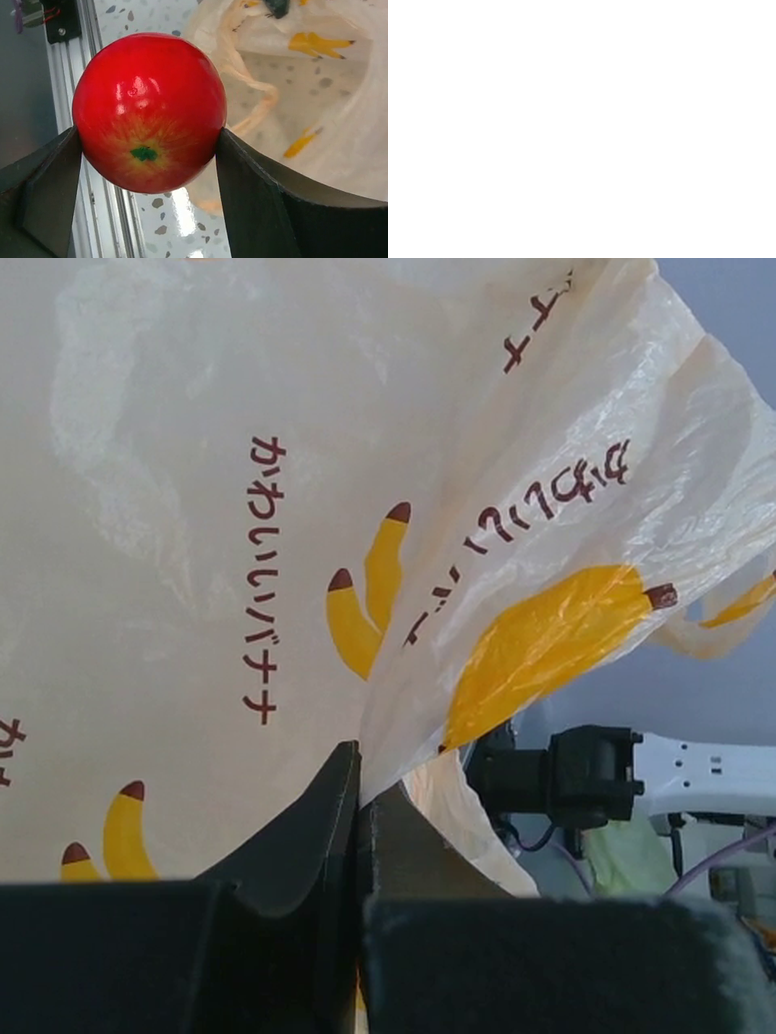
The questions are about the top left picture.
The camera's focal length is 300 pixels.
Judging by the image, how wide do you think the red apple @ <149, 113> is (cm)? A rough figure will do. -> 7cm
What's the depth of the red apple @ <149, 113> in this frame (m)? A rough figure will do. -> 0.12m
